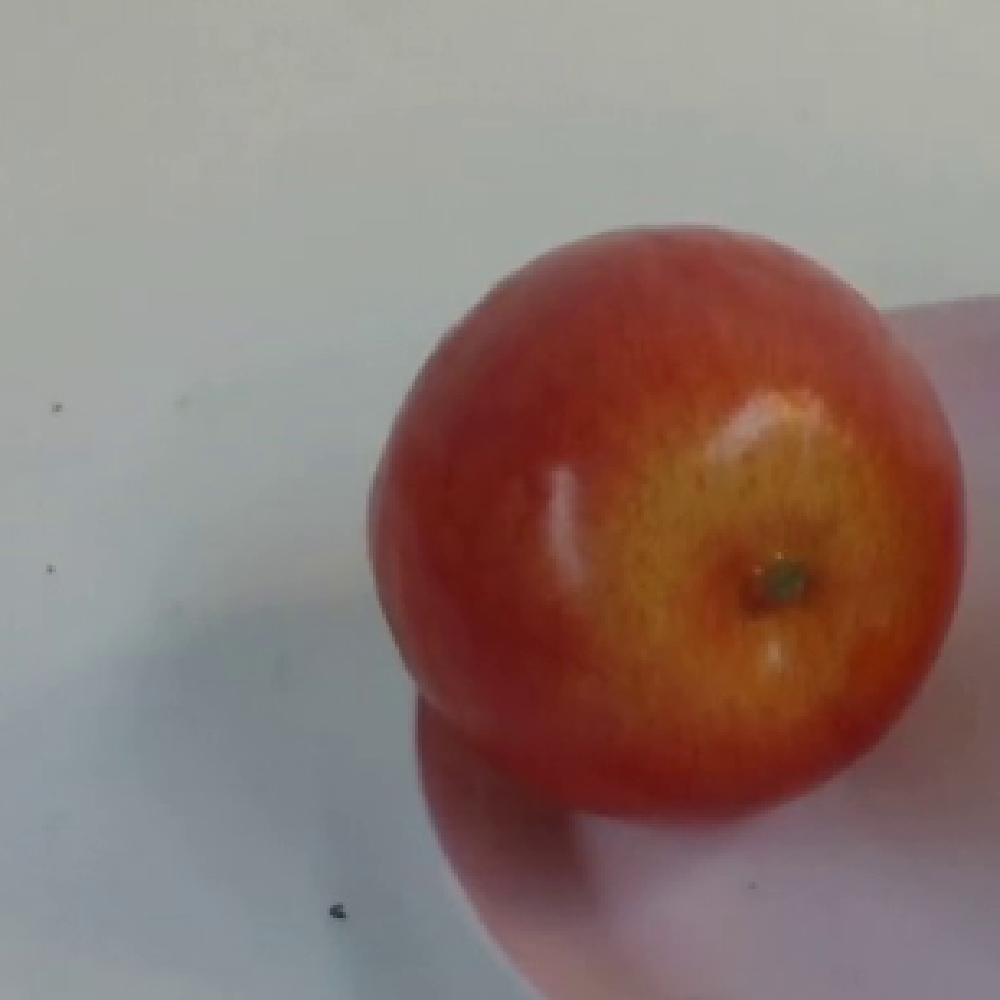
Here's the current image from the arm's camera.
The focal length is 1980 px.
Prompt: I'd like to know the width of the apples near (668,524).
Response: 7.2 centimeters

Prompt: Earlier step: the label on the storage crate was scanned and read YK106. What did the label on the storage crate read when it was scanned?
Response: The storage crate's label read YK106.

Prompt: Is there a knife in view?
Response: No, there is no knife in view.

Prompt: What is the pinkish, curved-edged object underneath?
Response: The red and yellow fruit

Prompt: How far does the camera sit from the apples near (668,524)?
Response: 22.4 centimeters

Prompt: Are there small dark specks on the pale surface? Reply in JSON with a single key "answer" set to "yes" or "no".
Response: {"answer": "yes"}

